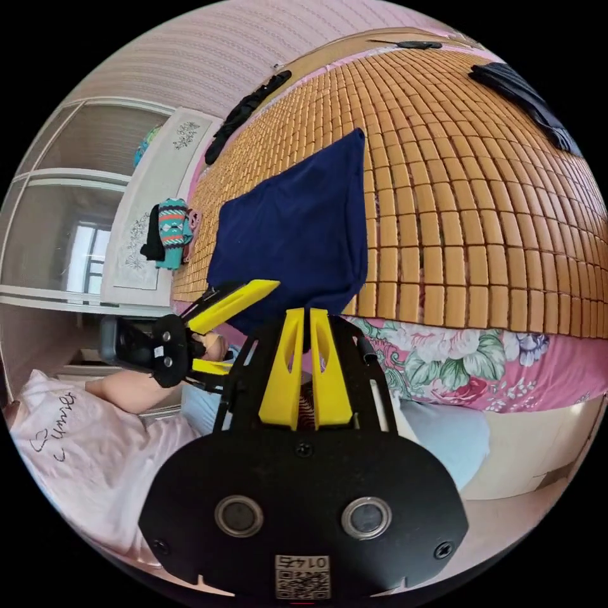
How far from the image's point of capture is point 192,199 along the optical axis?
90.1cm

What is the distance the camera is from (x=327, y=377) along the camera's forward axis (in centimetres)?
7.2

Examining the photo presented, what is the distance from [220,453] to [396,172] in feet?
0.932

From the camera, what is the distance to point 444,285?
13.9 cm

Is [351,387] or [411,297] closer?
[351,387]

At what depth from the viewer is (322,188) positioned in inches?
8.40

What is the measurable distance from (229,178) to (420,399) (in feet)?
2.557

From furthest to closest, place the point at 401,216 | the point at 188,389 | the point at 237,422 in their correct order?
the point at 188,389, the point at 401,216, the point at 237,422

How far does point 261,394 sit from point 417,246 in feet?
0.624

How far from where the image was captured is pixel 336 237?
0.202 metres

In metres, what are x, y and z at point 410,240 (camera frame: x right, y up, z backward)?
(0.110, 0.073, -0.161)

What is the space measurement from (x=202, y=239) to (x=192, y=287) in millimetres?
190

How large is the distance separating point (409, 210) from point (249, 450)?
9.17 inches

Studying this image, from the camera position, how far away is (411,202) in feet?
0.514

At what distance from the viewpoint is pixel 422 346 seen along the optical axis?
15.4 centimetres

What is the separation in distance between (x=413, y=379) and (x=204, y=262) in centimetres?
63.0

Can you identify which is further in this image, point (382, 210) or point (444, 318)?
point (382, 210)

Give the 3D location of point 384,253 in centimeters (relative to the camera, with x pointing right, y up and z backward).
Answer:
(8.7, 6.3, -17.9)

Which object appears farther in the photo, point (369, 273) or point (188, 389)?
point (188, 389)

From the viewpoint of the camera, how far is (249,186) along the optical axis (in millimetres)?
401

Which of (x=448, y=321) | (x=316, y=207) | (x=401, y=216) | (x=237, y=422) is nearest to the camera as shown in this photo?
(x=237, y=422)

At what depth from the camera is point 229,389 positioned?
0.217 feet

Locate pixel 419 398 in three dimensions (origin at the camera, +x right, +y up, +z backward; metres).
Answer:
(0.126, -0.098, -0.158)
